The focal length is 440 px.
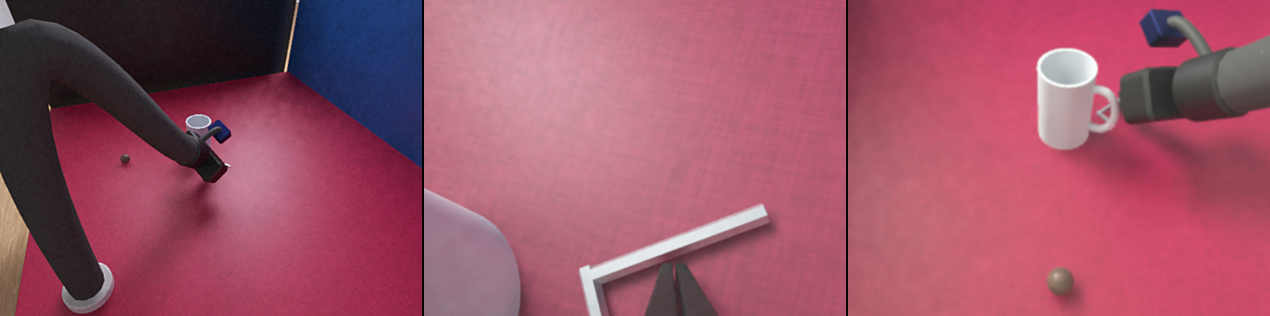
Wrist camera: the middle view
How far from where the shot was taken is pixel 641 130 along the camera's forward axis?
0.154m

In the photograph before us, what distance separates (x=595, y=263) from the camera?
0.140 m

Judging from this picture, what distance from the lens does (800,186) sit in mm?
131

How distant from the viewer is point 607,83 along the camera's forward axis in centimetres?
16.7

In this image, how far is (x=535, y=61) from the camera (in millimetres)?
181

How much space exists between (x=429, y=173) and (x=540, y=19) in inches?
3.06

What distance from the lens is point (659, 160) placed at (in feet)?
0.486

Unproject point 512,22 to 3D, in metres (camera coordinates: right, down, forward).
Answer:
(-0.052, -0.058, 0.194)

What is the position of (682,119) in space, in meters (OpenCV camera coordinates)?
(0.016, -0.013, 0.152)

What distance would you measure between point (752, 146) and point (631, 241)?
1.90 inches

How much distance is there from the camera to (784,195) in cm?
13.2

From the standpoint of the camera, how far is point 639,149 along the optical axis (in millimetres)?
152

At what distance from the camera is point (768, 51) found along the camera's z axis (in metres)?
0.153

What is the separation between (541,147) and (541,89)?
0.025 m

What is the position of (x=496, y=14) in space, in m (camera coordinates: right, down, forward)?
(-0.061, -0.063, 0.199)

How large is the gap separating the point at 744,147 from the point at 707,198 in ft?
0.067
